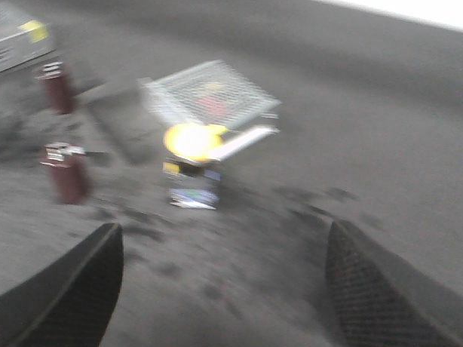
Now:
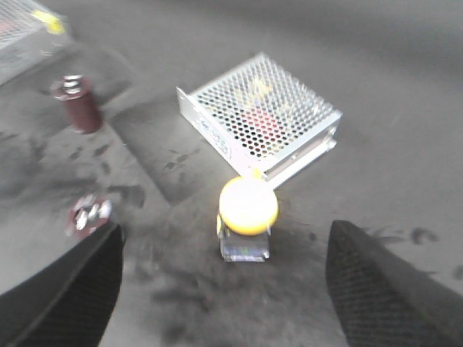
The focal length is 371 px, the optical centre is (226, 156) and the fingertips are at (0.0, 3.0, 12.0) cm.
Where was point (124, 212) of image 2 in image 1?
[93, 170]
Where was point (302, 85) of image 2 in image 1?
[248, 82]
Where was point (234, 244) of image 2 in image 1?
[183, 185]
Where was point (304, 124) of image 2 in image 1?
[249, 107]
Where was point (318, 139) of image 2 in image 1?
[261, 122]
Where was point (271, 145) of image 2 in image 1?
[220, 119]
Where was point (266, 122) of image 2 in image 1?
[216, 106]
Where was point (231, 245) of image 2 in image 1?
[181, 187]
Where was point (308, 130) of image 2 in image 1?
[252, 111]
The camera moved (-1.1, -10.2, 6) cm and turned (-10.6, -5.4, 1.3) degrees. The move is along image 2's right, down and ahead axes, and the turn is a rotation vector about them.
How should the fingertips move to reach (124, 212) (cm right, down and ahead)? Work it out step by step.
Match in image 1: (93, 170)
Lens distortion: small
Without the rotation = (93, 170) rotated by (10.6, 5.4, -1.3) degrees = (130, 104)
Parallax in y = 104 - 212 = -108 px
Pixels from centre = 104 - 156 = -52 px
Depth = (focal length · move down - pixels from centre · move ahead) / parallax = (371 · (-10.2) - (-52) · 6) / (-108) = (-3784.2 - (-312)) / (-108) = -3472.2 / (-108) = 32.1 cm
Right of the camera = (x - centre x) · depth / focal length = (124 - 226) · 32.1 / 371 = -8.8 cm
Down from the camera = (y - centre y) · depth / focal length = (212 - 156) · 32.1 / 371 = 4.8 cm
From the fingertips = (right, down, depth) - fingertips = (-8.8, 4.8, 32.1) - (0.0, 3.0, 12.0) = (-8.8, 1.8, 20.1) cm
Between the fingers? no
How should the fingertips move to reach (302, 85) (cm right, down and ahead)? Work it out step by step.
Match in image 1: (248, 82)
Lens distortion: small
Without the rotation = (248, 82) rotated by (10.6, 5.4, -1.3) degrees = (283, 5)
Parallax in y = 5 - 85 = -80 px
Pixels from centre = 5 - 156 = -151 px
Depth = (focal length · move down - pixels from centre · move ahead) / parallax = (371 · (-10.2) - (-151) · 6) / (-80) = (-3784.2 - (-906)) / (-80) = -2878.2 / (-80) = 36.0 cm
Right of the camera = (x - centre x) · depth / focal length = (302 - 226) · 36.0 / 371 = 7.4 cm
Down from the camera = (y - centre y) · depth / focal length = (85 - 156) · 36.0 / 371 = -6.9 cm
From the fingertips = (right, down, depth) - fingertips = (7.4, -6.9, 36.0) - (0.0, 3.0, 12.0) = (7.4, -9.9, 24.0) cm
Between the fingers? no
